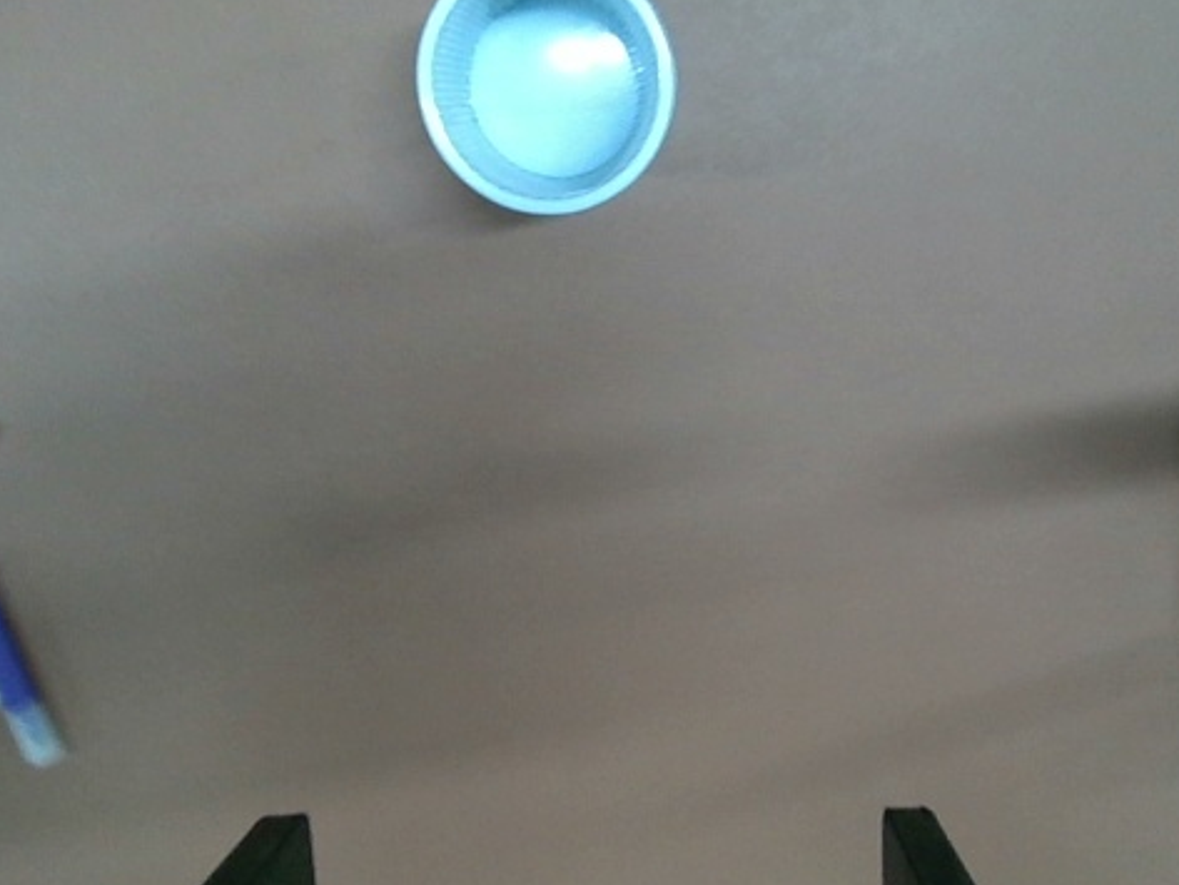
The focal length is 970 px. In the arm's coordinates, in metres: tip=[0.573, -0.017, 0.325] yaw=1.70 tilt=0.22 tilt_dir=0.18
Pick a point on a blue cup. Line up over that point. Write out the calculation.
Blue cup: pixel (544, 81)
Spot straight below the gripper: (625, 374)
Gap right in the image ≈ -0.033 m
Gap up in the image ≈ 0.135 m
Image right, in the arm's axes = (cos(yaw), sin(yaw)) = (cos(1.70), sin(1.70)) = (-0.129, 0.992)
Image up, in the arm's axes = (-sin(yaw), cos(yaw)) = (-0.992, -0.129)
Move = gap right × image right + gap up × image up = -0.033 × (-0.129, 0.992) + 0.135 × (-0.992, -0.129) = (-0.130, -0.050) m
New position = tip + move = (0.573, -0.017) + (-0.130, -0.050) = (0.443, -0.067) m
Distance to move = √((-0.130)² + (-0.050)²) = 0.139 m
Lined up already (within 0.02 m)? 0.139 ≥ 0.02, so no
